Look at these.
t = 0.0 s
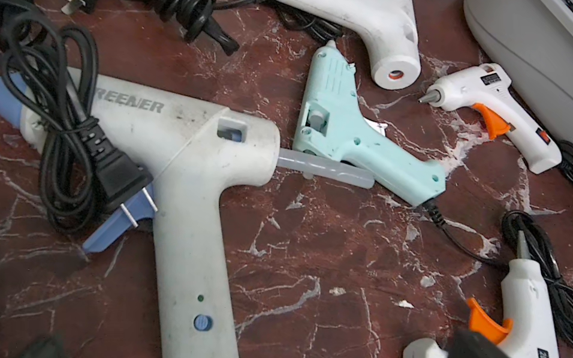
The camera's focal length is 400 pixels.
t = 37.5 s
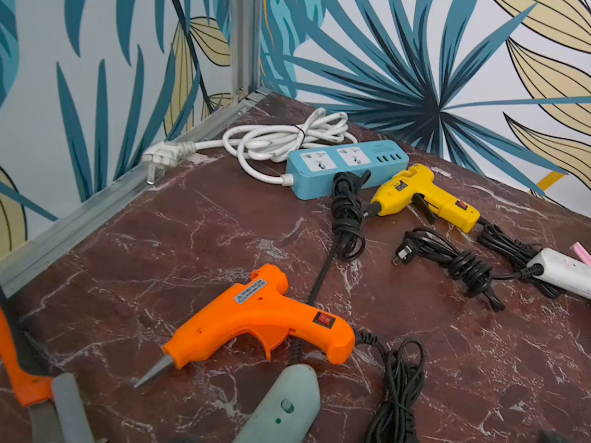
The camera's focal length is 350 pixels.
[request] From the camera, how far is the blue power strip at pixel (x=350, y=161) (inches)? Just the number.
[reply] 16.9
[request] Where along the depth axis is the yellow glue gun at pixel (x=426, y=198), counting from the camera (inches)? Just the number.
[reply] 16.4
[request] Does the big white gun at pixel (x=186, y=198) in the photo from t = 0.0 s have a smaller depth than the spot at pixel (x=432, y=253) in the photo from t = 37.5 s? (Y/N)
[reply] Y
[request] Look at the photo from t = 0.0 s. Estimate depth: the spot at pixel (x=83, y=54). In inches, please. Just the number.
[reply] 7.0
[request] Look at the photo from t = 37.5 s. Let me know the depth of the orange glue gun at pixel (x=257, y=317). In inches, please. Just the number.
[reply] 10.8
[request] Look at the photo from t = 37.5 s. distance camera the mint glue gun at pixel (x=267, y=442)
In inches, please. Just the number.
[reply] 8.3
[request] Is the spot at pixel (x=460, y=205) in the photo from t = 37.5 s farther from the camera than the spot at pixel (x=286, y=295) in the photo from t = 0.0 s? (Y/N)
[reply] Y
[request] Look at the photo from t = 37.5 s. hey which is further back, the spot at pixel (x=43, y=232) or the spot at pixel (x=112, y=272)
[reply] spot at pixel (x=43, y=232)
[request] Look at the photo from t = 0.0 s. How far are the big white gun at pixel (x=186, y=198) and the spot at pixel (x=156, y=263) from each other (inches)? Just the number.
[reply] 1.4
